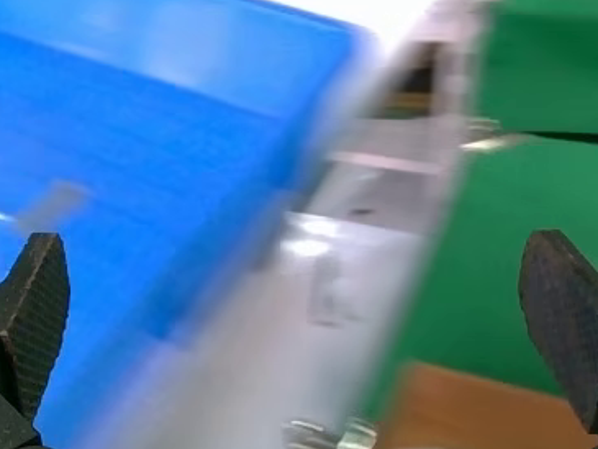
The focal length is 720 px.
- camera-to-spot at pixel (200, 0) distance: 421 mm
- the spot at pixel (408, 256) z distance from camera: 930 mm
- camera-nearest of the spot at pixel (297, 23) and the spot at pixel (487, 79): the spot at pixel (297, 23)
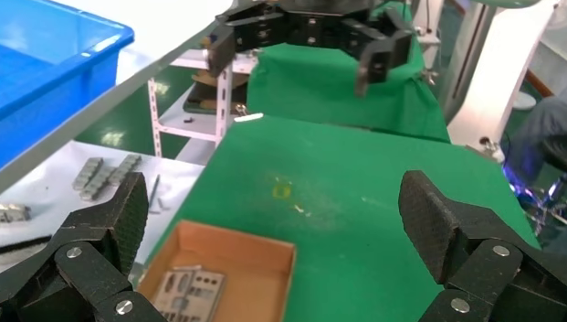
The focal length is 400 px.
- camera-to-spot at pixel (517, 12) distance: 1648 mm
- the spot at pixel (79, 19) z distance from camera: 414 mm
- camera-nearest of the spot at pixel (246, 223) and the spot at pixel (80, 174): the spot at pixel (246, 223)
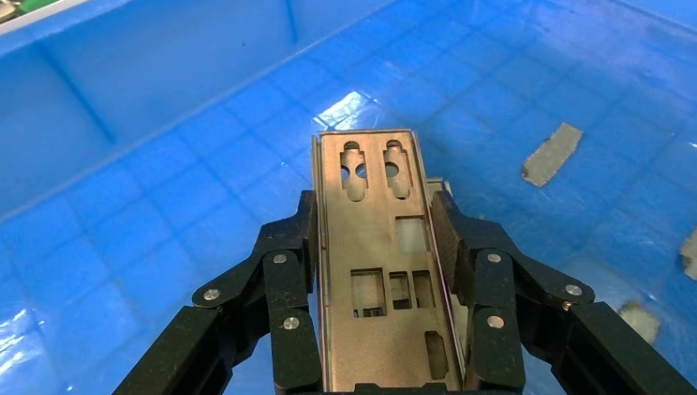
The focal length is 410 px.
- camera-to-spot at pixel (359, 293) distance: 148 mm
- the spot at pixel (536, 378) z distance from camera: 144 mm
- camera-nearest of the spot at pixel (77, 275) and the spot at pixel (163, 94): the spot at pixel (77, 275)
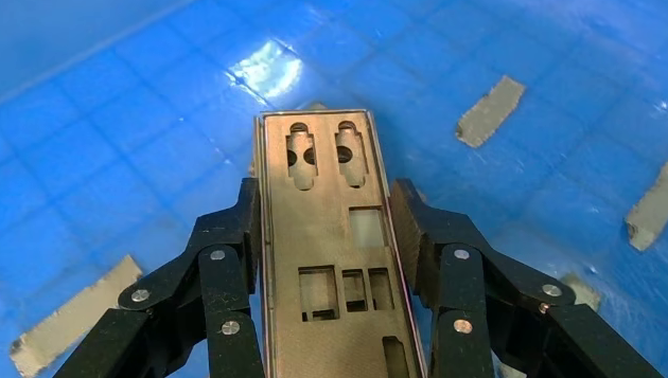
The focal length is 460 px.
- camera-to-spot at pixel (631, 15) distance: 243 mm
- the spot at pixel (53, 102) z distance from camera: 194 mm
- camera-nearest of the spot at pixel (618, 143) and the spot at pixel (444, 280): the spot at pixel (444, 280)
